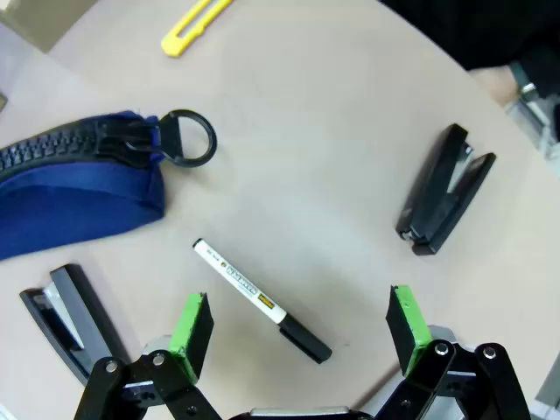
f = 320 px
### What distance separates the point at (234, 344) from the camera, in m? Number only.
0.235

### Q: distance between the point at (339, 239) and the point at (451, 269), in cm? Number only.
11.5

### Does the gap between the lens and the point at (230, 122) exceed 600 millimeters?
no

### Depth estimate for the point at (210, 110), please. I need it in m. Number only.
0.251

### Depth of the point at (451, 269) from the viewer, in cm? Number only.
26.3

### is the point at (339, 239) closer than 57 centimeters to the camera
yes

